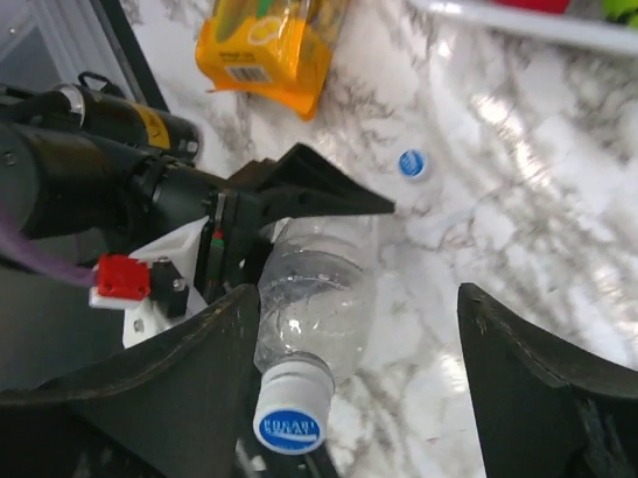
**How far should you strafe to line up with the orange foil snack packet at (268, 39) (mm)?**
Something like 84 millimeters to the left.

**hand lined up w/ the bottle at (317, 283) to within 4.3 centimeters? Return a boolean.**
false

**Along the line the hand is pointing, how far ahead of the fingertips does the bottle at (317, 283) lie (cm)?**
4.5 centimeters.

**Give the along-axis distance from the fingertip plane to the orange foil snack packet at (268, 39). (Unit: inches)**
Estimated 11.8 inches.

